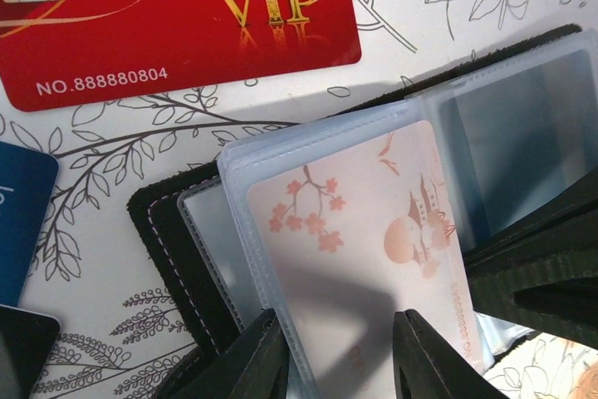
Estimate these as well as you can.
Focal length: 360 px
Query: If the pale blossom card seen at [353, 214] slid into the blue card seen at [20, 170], which way would the blue card seen at [20, 170] get knocked from the camera's view, left or right?
Result: Left.
Query: Would moving the gripper leftward in the image take it from the red VIP card seen at [84, 51] toward the pale blossom card seen at [353, 214]?
Result: No.
Query: Is it true that the blue card seen at [20, 170] is anywhere but the right half of the image?
Result: Yes.
